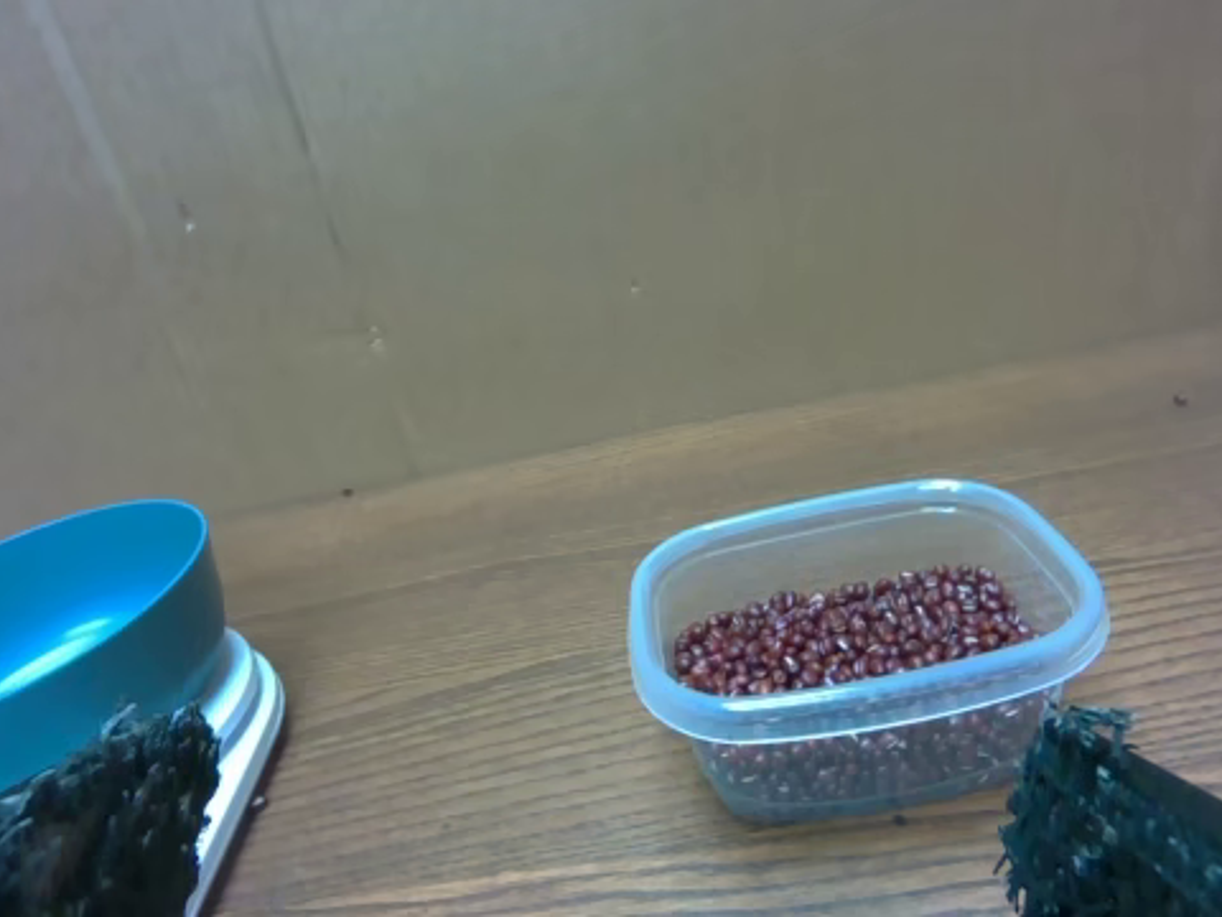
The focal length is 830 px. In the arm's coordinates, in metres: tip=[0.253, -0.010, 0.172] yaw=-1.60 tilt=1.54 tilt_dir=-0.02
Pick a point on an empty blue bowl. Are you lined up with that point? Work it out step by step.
Empty blue bowl: at (6, 648)
Going straight down, the gripper lands: below the image
Error right in the image ~ -0.339 m
Error up in the image ~ 0.248 m
Image right, in the arm's axes = (cos(yaw), sin(yaw)) = (cos(-1.60), sin(-1.60)) = (-0.029, -1.000)
Image up, in the arm's axes = (-sin(yaw), cos(yaw)) = (1.000, -0.029)
Move = error right * image right + error up * image up = -0.339 * (-0.029, -1.000) + 0.248 * (1.000, -0.029) = (0.258, 0.332) m
Target = tip + move = (0.253, -0.010) + (0.258, 0.332) = (0.511, 0.322) m
Length of the move = sqrt(0.258**2 + 0.332**2) = 0.420 m
Lined up (within 0.02 m)? 0.420 >= 0.02, so no
